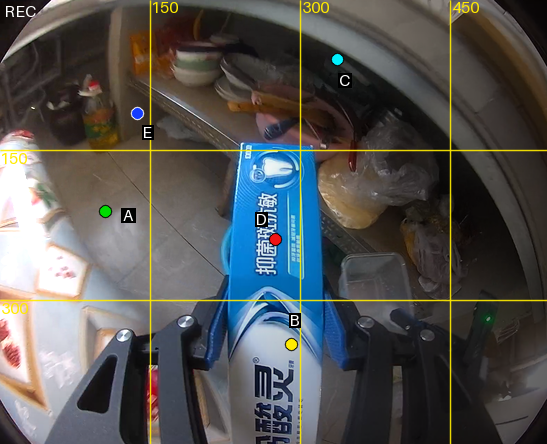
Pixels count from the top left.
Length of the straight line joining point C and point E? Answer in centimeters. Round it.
82 cm
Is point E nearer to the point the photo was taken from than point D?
nope
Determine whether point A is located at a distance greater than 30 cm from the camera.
yep
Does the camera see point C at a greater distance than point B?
yep
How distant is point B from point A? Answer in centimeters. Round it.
83 cm
